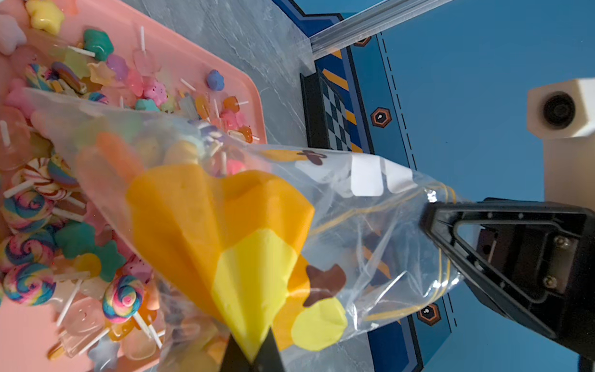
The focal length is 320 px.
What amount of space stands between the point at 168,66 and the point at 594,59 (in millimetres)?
716

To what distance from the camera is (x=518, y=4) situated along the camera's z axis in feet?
2.174

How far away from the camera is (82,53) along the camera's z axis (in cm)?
20.8

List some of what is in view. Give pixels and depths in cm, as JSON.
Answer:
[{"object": "candies", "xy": [22, 212], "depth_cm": 15.9}]

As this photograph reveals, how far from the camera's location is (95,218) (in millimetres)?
195

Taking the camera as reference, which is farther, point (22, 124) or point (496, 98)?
point (496, 98)

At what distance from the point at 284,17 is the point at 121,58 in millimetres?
467

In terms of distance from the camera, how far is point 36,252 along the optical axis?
168 mm

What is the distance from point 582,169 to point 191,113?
0.293 meters

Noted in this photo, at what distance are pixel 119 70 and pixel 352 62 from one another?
66.0cm

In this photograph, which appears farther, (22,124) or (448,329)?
(448,329)

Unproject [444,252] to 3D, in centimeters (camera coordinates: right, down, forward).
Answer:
(8.3, 3.4, 20.4)

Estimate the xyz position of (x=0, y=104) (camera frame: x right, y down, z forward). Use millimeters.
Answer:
(-171, -43, 162)

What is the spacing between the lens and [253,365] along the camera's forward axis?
7.6cm

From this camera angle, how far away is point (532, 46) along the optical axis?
653mm

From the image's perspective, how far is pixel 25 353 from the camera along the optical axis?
0.167 m

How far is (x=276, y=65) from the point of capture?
55.4 cm

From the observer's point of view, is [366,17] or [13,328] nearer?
[13,328]
